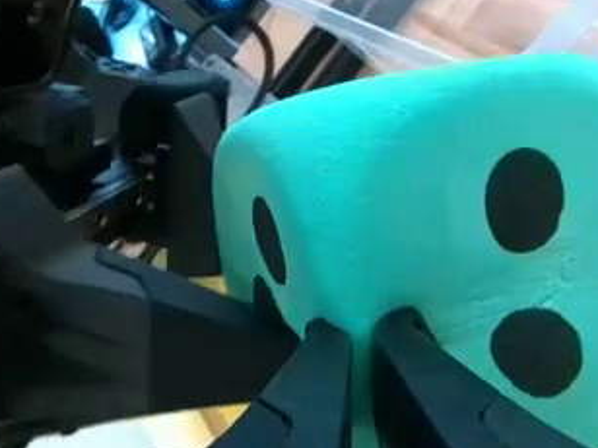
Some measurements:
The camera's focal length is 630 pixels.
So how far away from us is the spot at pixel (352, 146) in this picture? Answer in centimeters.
The camera is 10 cm from the spot at pixel (352, 146).

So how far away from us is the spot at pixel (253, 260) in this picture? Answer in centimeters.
The camera is 12 cm from the spot at pixel (253, 260).

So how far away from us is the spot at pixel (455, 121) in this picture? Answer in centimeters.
The camera is 11 cm from the spot at pixel (455, 121).

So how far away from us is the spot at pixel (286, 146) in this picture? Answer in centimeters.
The camera is 11 cm from the spot at pixel (286, 146).

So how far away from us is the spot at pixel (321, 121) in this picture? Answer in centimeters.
The camera is 11 cm from the spot at pixel (321, 121).

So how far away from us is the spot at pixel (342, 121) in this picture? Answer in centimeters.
The camera is 11 cm from the spot at pixel (342, 121).

